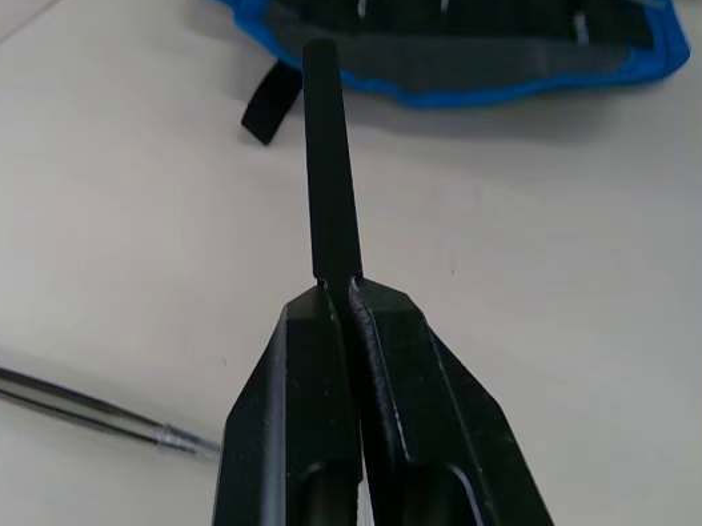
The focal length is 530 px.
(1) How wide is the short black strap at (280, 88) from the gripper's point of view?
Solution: 1.5 centimeters
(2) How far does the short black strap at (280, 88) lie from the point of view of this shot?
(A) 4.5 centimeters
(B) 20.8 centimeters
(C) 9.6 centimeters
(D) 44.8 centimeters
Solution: B
